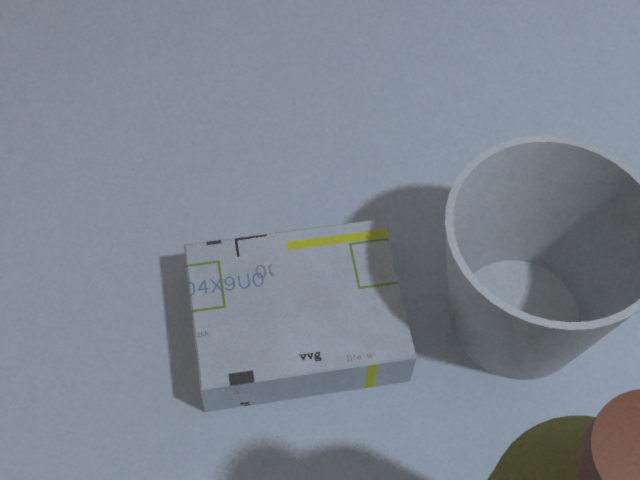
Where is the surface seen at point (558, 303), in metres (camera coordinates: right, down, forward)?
(0.106, 0.028, 0.431)

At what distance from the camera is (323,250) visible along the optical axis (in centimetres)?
41.6

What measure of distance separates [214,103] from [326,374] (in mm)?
165

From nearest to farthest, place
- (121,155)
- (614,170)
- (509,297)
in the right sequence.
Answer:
(614,170)
(509,297)
(121,155)

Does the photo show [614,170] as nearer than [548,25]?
Yes

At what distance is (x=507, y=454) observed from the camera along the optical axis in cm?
26.9

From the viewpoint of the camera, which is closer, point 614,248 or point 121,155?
point 614,248

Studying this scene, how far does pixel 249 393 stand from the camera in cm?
39.5

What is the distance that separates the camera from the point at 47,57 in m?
0.500

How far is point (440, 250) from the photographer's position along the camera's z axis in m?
0.448

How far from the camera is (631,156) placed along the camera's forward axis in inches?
18.82

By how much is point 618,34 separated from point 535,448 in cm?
32.4

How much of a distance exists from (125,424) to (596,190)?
21.5 cm

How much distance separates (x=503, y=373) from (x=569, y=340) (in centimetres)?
6.0

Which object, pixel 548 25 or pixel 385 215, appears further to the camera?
pixel 548 25

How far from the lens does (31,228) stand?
448mm

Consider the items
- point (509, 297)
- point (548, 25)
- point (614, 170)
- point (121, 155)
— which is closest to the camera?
point (614, 170)

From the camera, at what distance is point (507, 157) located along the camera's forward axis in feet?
1.272

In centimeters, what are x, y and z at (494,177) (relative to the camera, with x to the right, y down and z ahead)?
(7.1, -2.5, 39.3)

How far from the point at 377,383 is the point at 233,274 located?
2.99 inches

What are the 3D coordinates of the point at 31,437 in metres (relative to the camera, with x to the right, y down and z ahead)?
(-0.118, 0.081, 0.398)

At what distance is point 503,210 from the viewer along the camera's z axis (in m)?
0.413

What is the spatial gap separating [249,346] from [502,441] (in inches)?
4.41
